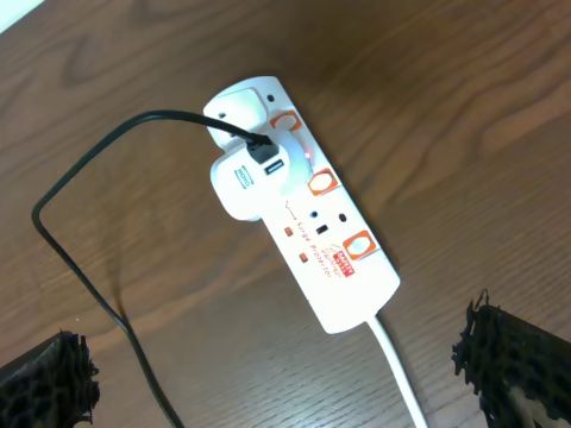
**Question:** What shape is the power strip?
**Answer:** It is a long rectangle with rounded corners.

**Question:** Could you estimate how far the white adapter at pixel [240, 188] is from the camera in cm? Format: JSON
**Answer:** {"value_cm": 26.9}

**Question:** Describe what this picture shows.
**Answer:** A white power strip with white plugs and a black cable connected to it lies on a brown wood-grain surface, with two dark textured gripper fingers at the lower edges.

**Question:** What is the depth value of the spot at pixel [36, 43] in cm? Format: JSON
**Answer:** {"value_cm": 37.4}

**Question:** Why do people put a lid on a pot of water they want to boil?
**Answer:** The lid keeps heat in, so the water boils sooner.

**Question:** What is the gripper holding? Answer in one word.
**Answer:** Nothing

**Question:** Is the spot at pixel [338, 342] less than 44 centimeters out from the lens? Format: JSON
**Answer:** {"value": true}

